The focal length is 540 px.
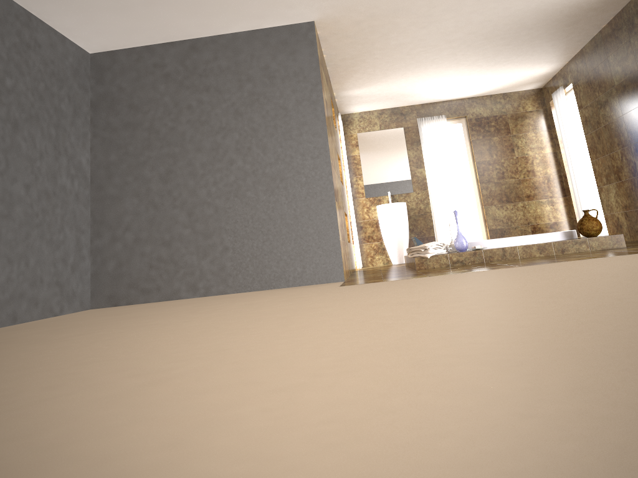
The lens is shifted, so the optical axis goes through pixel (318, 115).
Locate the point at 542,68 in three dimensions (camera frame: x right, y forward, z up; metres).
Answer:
(3.23, 7.76, 0.68)

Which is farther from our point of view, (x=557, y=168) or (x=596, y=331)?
(x=557, y=168)

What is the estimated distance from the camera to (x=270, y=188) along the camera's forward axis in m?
5.00

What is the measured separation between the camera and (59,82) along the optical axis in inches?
192

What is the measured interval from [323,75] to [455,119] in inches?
159

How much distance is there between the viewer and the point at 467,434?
65 centimetres

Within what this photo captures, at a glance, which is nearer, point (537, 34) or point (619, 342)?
point (619, 342)

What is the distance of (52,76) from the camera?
4.78m

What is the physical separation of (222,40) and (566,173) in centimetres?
579

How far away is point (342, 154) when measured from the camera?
8671mm

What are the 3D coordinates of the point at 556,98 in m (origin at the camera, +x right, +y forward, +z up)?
(3.58, 8.11, 0.25)

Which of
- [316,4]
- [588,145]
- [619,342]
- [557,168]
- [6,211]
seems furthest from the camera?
[557,168]

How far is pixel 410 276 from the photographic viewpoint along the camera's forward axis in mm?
4358

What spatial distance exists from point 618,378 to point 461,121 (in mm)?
8321

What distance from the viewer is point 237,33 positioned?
5419 mm

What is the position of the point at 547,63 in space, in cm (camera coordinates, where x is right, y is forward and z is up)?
(320, 755, 73)

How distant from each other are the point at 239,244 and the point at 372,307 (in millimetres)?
2814

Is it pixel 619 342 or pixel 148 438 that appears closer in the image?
pixel 148 438

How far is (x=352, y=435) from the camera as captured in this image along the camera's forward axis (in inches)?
27.2

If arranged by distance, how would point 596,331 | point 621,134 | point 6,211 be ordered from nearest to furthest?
point 596,331, point 6,211, point 621,134

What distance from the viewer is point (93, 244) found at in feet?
16.5

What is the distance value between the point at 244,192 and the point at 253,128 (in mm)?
609

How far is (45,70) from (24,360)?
11.2 ft
